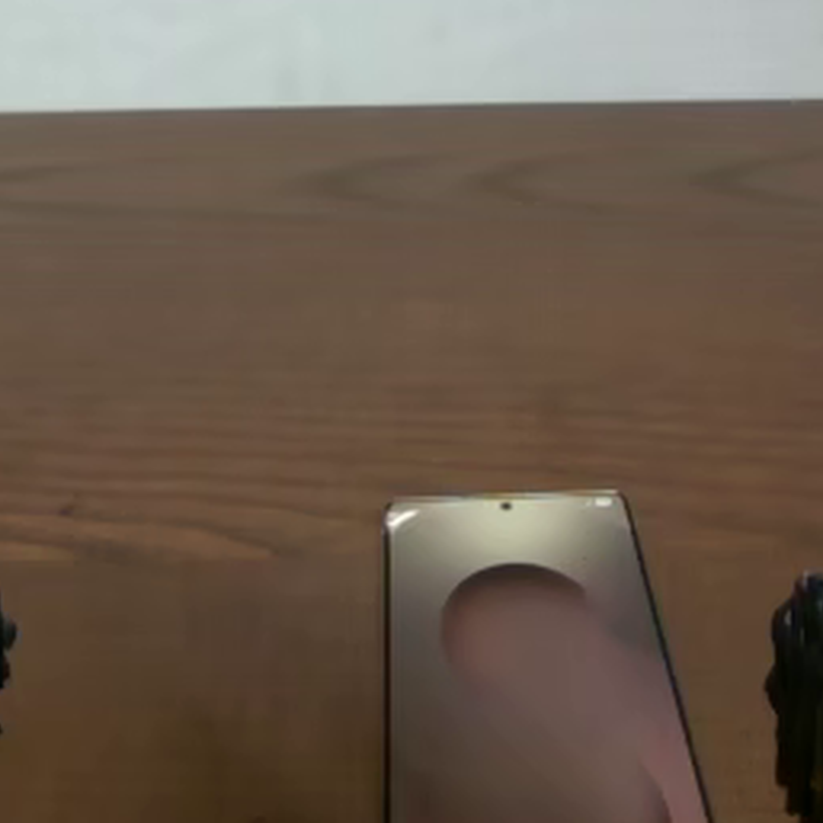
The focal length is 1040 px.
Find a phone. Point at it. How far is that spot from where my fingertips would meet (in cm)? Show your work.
Where the fingertips would meet: at (379, 635), depth: about 9.5 cm
Phone: at (542, 750), depth: about 27.0 cm
Forward = object depth - fingertip depth = 27.0 - 9.5 = 17.5 cm
Right of the fingertips: about 4.1 cm
Down from the fingertips: about 9.2 cm
Distance = sqrt(forward^2 + right^2 + down^2) = sqrt(17.5^2 + 4.1^2 + 9.2^2) = 20.2 cm
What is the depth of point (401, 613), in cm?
30.8
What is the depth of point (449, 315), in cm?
44.1
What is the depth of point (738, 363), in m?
0.409
